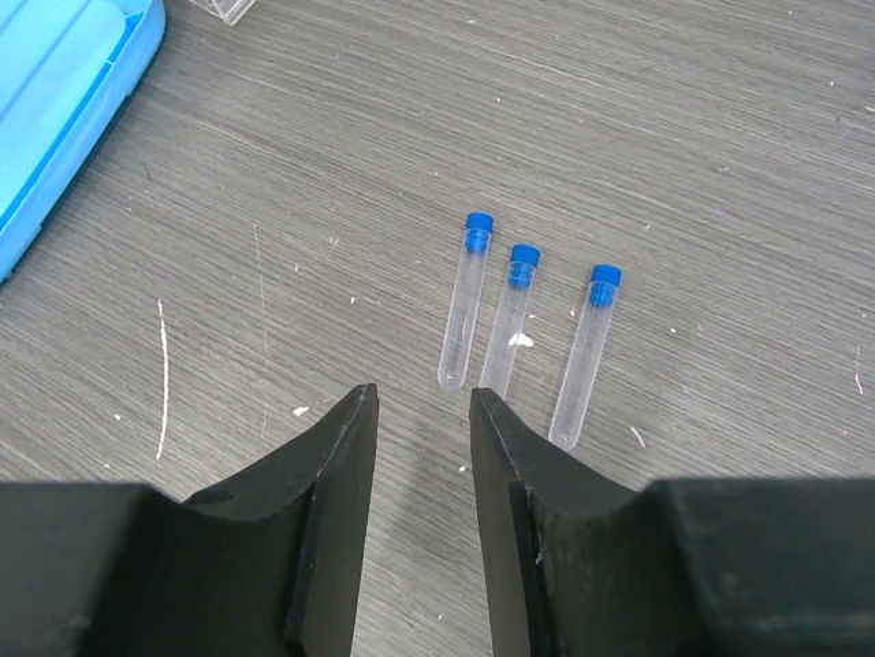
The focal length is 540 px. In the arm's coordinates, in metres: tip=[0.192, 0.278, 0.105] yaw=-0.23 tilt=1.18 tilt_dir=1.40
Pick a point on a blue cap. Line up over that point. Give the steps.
Blue cap: at (606, 277)
Where the gripper would land: (452, 438)
Gap right in the picture ≈ 0.070 m
Gap up in the picture ≈ 0.069 m
Picture right, in the arm's axes = (cos(yaw), sin(yaw)) = (cos(-0.23), sin(-0.23)) = (0.974, -0.228)
Picture up, in the arm's axes = (-sin(yaw), cos(yaw)) = (0.228, 0.974)
Move = gap right × picture right + gap up × picture up = 0.070 × (0.974, -0.228) + 0.069 × (0.228, 0.974) = (0.084, 0.051) m
New position = tip + move = (0.192, 0.278) + (0.084, 0.051) = (0.276, 0.329) m
Distance to move = √(0.084² + 0.051²) = 0.098 m
Already lined up (within 0.02 m)? 0.098 ≥ 0.02, so no
